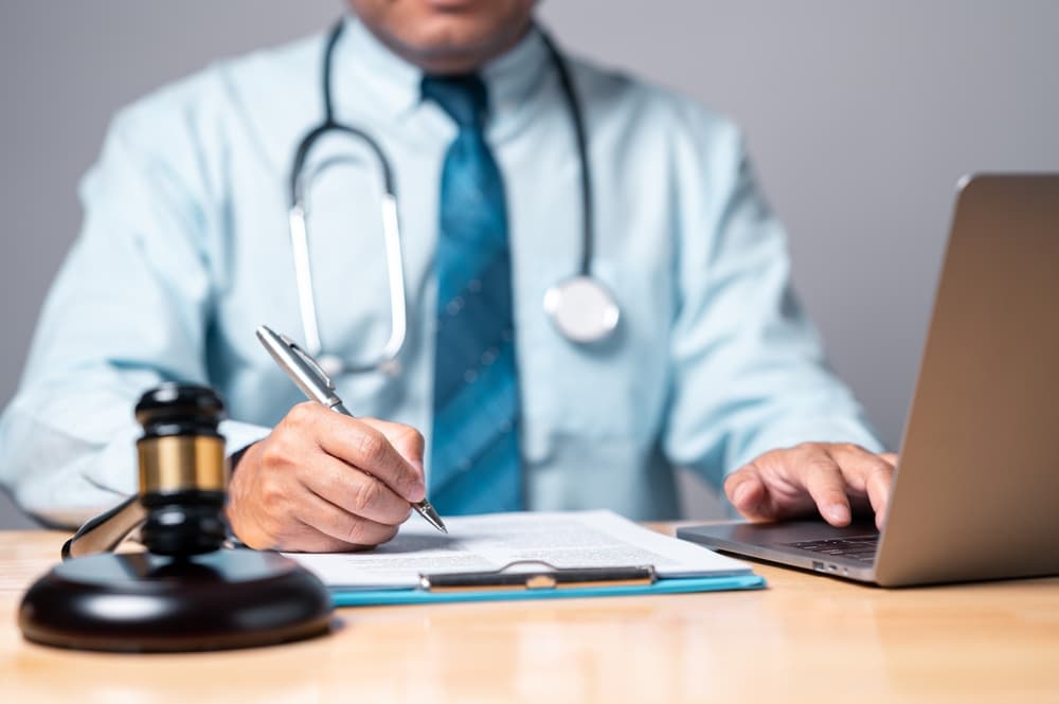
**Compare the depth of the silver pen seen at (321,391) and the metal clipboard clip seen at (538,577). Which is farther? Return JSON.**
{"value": "silver pen"}

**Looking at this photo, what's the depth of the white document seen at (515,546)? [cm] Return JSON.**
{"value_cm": 90.5}

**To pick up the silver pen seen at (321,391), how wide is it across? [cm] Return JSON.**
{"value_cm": 1.3}

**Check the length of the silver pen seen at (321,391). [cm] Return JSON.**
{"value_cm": 14.2}

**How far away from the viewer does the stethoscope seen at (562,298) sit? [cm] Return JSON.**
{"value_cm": 146.0}

